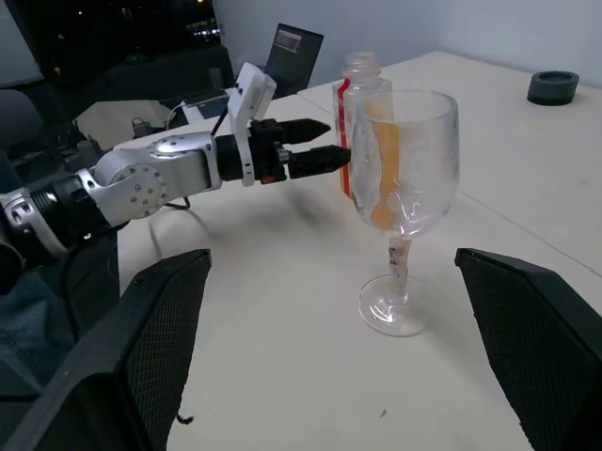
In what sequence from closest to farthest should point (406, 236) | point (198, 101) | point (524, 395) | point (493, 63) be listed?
point (524, 395) < point (406, 236) < point (493, 63) < point (198, 101)

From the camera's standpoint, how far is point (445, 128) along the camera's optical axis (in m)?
0.184

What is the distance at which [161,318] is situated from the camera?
6.9 cm

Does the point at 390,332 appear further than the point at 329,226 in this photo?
No

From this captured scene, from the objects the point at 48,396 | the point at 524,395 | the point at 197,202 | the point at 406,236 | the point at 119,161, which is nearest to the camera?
the point at 48,396

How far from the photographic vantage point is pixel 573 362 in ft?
0.200

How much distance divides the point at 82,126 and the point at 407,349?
170.1 cm

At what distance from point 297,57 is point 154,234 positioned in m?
0.642

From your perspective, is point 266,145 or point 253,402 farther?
point 266,145

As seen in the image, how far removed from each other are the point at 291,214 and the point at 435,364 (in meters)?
0.205

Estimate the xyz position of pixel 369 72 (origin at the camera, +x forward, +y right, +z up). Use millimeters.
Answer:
(347, 69, 144)

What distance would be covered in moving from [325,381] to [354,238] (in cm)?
14.5

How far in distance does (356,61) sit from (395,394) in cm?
29.0

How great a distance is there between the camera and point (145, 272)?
7.9 cm

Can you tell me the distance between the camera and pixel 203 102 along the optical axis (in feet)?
3.251

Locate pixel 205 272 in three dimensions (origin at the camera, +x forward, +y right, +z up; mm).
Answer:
(97, -24, -13)

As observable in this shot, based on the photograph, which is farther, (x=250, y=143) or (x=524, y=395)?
(x=250, y=143)

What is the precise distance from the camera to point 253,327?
0.290m

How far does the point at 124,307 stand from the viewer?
67 millimetres

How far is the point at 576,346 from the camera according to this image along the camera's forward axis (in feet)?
0.199

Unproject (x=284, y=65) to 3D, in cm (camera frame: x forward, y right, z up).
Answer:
(91.4, -2.8, 39.6)

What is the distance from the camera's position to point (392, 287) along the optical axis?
0.271 metres

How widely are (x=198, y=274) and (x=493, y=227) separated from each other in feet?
1.053
